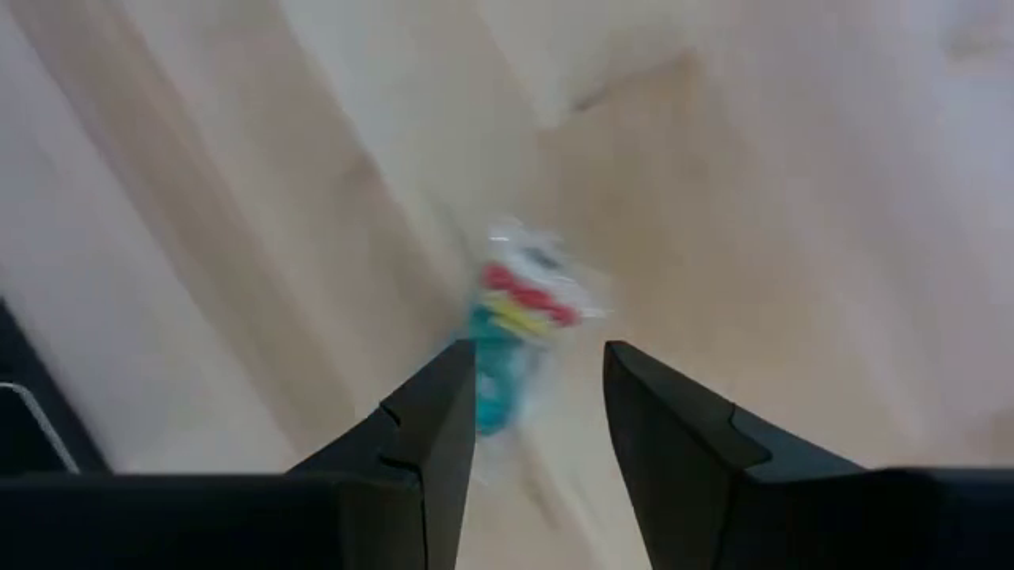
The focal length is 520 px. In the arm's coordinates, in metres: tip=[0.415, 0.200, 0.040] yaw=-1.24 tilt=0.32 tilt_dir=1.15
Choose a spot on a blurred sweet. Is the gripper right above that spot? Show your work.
Blurred sweet: at (515, 323)
Spot straight below the gripper: (573, 331)
Error right in the image ≈ -0.015 m
Error up in the image ≈ 0.004 m
Image right, in the arm's axes = (cos(yaw), sin(yaw)) = (cos(-1.24), sin(-1.24)) = (0.325, -0.946)
Image up, in the arm's axes = (-sin(yaw), cos(yaw)) = (0.946, 0.325)
Move = error right × image right + error up × image up = -0.015 × (0.325, -0.946) + 0.004 × (0.946, 0.325) = (-0.001, 0.015) m
Goal = tip + move = (0.415, 0.200) + (-0.001, 0.015) = (0.414, 0.215) m
Length of the move = √((-0.001)² + 0.015²) = 0.015 m
Lined up (within 0.02 m)? 0.015 < 0.02, so yes
